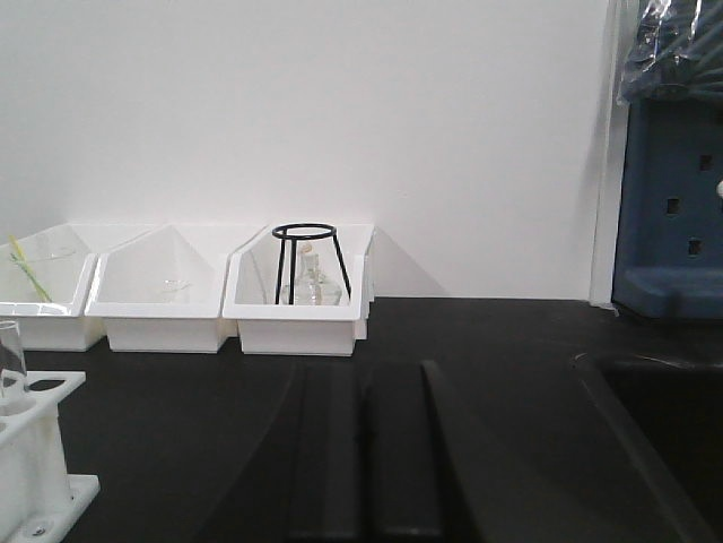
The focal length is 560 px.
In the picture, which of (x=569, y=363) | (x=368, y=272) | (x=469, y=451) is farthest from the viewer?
(x=368, y=272)

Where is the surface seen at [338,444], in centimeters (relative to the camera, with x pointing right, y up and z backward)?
(-0.3, -2.9, -8.6)

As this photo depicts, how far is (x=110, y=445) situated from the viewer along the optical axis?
48.6cm

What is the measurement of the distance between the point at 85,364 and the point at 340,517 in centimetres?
65.8

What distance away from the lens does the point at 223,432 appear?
502 mm

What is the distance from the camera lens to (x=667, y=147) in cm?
73.6

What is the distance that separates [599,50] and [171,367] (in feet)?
2.197

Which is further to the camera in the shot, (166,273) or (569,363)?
(166,273)

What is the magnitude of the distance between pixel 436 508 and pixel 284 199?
77.3cm

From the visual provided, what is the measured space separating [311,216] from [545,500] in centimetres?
77.2

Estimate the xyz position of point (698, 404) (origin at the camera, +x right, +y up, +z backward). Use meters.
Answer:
(0.365, -0.163, -0.610)

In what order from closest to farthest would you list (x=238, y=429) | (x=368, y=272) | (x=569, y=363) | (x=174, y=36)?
(x=238, y=429), (x=569, y=363), (x=368, y=272), (x=174, y=36)

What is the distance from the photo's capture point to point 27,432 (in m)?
0.359

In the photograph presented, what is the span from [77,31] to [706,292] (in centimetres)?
91.0

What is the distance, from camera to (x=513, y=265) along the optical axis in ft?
2.703

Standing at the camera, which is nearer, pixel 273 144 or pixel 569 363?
pixel 569 363

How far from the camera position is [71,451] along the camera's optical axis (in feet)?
1.565

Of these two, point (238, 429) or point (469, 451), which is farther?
point (238, 429)

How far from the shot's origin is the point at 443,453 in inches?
3.27

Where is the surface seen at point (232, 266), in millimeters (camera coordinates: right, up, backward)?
(-149, -15, -647)

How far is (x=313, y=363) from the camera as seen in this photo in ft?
2.047

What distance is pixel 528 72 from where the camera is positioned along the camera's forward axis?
0.759 meters

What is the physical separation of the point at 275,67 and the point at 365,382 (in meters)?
0.746
